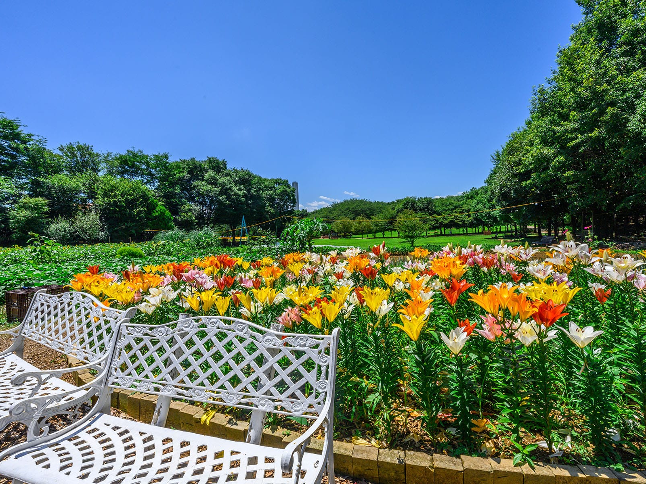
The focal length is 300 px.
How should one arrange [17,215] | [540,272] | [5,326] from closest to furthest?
1. [540,272]
2. [5,326]
3. [17,215]

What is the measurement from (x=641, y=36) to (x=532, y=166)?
625cm

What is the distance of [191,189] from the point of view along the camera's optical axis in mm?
34744

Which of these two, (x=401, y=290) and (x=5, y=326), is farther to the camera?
(x=5, y=326)

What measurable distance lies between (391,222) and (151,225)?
2275 cm

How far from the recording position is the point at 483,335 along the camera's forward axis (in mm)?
1323

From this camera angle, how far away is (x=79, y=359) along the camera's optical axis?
1889mm

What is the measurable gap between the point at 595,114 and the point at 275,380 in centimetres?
1623

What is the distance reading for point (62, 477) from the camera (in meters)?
1.13

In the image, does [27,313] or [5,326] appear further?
[5,326]

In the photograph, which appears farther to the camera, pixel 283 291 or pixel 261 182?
pixel 261 182

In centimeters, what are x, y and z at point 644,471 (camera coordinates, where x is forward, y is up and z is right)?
(116, -93, 130)

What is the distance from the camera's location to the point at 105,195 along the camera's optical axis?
84.8 ft

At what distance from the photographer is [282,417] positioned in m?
1.70

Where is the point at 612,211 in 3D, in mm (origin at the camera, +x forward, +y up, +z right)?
(14627, 1563, 14683)

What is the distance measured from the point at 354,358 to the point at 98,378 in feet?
4.39

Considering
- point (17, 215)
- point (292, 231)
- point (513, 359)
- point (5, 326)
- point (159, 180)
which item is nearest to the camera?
point (513, 359)

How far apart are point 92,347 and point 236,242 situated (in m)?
27.1

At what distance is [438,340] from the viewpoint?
1735mm

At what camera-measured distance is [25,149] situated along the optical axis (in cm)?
2722

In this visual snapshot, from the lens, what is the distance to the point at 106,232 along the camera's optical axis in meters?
24.7

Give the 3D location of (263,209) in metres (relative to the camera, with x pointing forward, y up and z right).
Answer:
(35.33, 3.76, -6.79)

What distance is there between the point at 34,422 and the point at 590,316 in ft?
9.97
